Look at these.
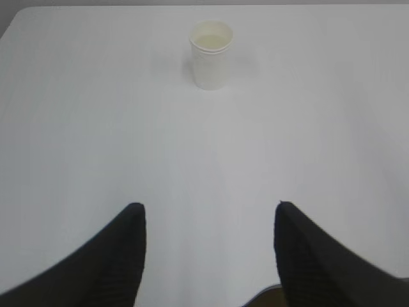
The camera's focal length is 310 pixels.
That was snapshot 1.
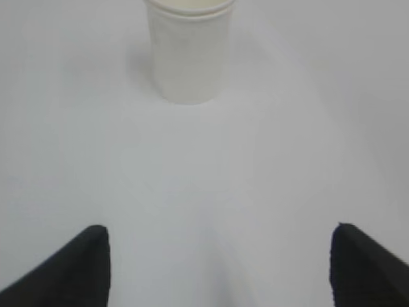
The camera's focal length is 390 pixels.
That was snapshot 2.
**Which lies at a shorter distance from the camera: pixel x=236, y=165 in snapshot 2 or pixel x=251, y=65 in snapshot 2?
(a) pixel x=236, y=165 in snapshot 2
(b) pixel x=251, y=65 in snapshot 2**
(a)

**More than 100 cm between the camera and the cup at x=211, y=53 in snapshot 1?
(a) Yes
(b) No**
(b)

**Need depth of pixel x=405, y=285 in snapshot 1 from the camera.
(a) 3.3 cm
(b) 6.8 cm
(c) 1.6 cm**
(b)

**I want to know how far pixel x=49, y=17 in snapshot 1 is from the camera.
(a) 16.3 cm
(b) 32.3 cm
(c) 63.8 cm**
(c)

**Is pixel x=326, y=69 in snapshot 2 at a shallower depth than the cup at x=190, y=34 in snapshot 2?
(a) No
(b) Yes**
(a)

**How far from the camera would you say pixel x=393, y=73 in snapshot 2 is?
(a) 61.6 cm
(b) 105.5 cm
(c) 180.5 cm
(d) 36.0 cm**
(d)

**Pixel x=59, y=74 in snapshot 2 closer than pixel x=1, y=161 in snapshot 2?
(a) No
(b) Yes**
(a)

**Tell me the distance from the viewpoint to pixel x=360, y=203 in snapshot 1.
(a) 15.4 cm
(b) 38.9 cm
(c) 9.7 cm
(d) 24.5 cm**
(b)

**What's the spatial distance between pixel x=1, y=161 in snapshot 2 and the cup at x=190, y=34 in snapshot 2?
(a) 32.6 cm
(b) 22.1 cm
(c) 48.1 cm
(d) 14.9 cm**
(d)

